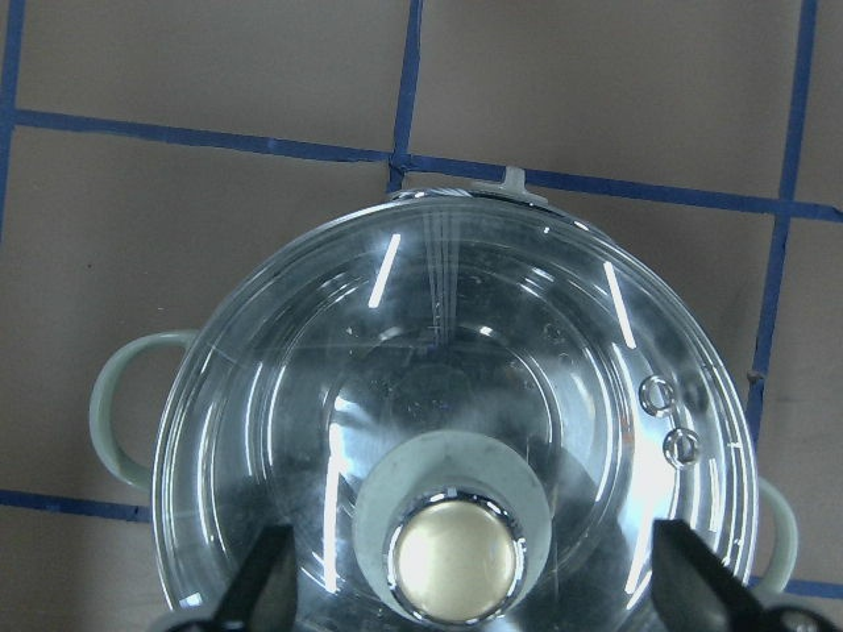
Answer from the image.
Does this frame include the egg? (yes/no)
no
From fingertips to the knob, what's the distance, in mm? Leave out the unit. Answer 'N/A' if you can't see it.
32
